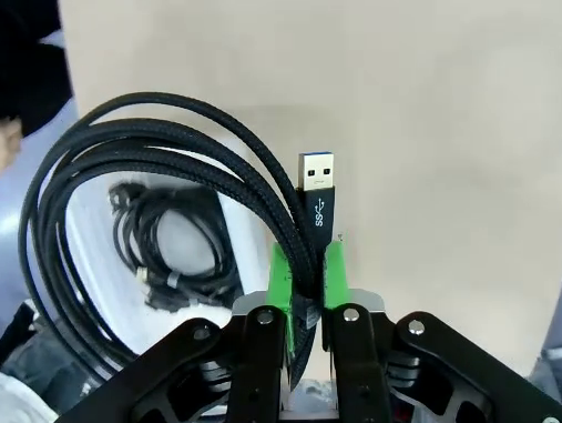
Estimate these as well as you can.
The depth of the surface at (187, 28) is 38.4 cm.
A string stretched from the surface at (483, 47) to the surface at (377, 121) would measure 13.1 cm.
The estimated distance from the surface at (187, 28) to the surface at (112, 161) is 29.9 cm.
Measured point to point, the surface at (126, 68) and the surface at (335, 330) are 41.6 cm apart.
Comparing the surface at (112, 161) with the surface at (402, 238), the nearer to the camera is the surface at (112, 161).
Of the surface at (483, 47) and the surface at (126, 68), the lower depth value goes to the surface at (483, 47).
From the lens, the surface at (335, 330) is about 10.7 cm away.
